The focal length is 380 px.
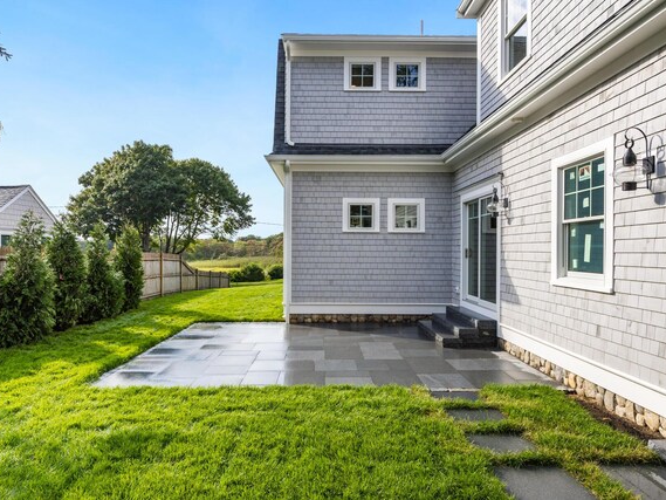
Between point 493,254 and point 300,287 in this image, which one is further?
point 300,287

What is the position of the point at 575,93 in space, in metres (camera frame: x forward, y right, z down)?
(4.11, 2.54, -1.65)

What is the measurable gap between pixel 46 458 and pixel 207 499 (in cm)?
125

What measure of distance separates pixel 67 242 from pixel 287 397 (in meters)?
5.92

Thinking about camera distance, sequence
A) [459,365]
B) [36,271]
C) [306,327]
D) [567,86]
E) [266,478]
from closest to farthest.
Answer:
[266,478] < [567,86] < [459,365] < [36,271] < [306,327]

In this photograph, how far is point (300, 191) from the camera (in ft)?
25.6

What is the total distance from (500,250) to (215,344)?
14.9 ft

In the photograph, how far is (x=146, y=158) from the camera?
21.2 m

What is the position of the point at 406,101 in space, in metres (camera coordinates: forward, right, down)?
(8.39, 1.59, -3.23)

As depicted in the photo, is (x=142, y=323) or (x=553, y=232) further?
(x=142, y=323)

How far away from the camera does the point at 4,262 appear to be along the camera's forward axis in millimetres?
6188

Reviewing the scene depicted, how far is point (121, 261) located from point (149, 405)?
715cm

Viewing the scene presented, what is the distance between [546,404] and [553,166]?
262 centimetres

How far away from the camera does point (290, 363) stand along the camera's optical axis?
491cm

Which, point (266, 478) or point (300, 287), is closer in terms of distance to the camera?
point (266, 478)

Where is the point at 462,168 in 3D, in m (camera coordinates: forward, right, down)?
(7.32, 2.44, -1.55)

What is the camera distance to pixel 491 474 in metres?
2.42

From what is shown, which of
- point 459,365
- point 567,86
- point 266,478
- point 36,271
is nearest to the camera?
point 266,478

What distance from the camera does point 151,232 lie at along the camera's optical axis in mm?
23409

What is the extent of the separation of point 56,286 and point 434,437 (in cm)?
679

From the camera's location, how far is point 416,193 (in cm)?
790

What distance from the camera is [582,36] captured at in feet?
14.4

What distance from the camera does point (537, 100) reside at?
14.6 ft
